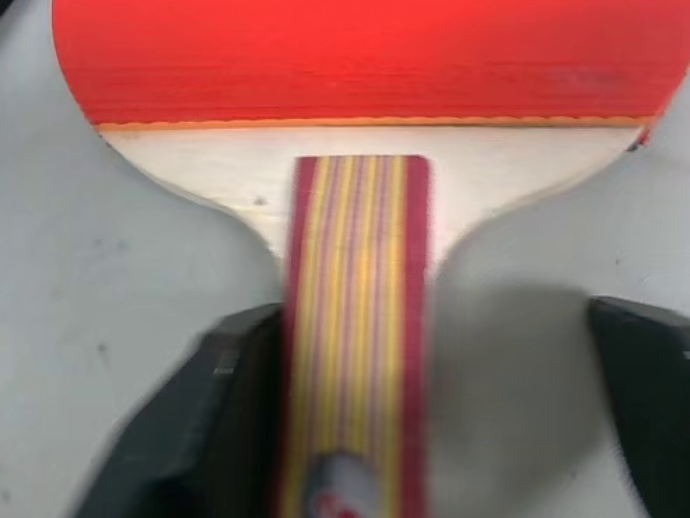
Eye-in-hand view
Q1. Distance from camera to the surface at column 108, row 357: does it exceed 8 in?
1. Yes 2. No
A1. 2.

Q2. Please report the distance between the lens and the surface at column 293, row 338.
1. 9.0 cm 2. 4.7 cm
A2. 1.

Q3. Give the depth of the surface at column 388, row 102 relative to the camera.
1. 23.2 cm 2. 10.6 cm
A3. 2.

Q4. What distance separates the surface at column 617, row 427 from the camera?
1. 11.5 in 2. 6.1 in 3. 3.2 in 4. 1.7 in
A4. 3.

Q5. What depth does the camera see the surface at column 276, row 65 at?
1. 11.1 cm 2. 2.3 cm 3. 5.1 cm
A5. 1.

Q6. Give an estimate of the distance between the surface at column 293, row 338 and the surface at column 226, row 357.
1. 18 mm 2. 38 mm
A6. 1.

